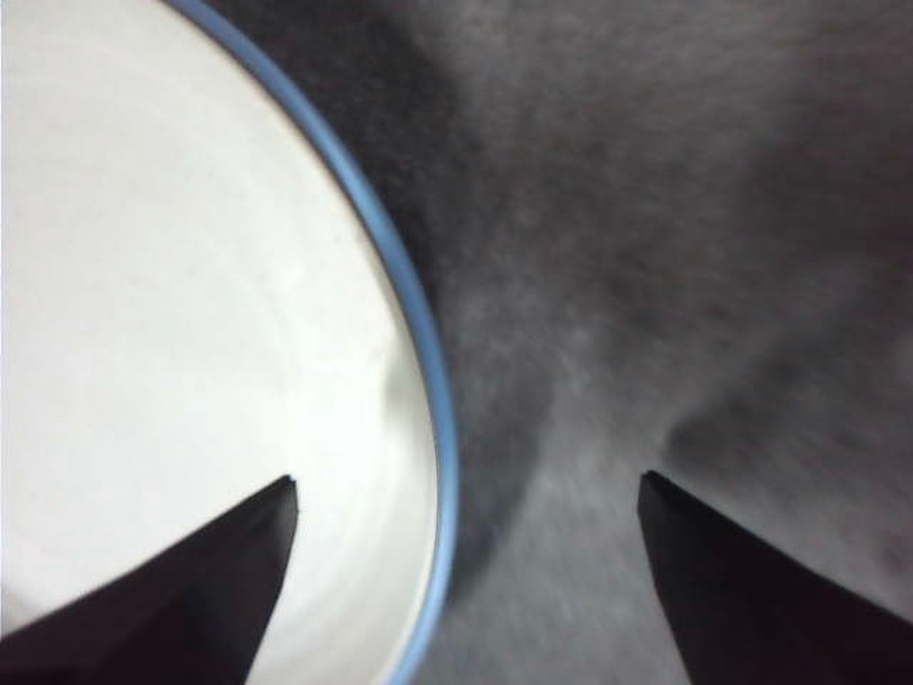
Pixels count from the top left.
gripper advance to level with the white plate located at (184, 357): 1.5 in
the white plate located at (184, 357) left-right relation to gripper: left
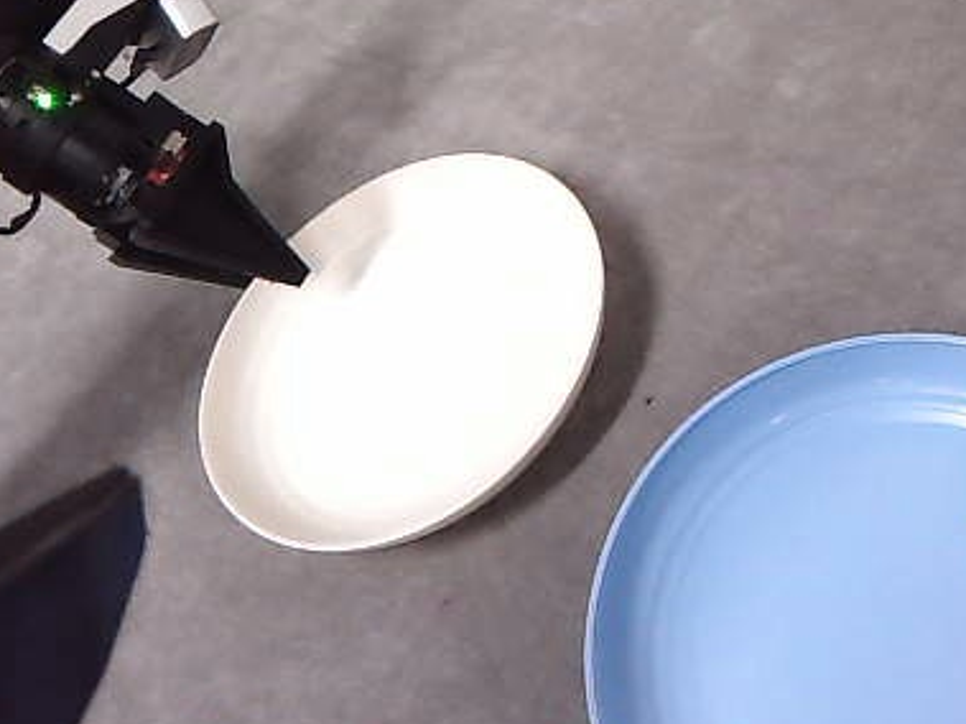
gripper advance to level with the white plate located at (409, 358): 13.9 in
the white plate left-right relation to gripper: left
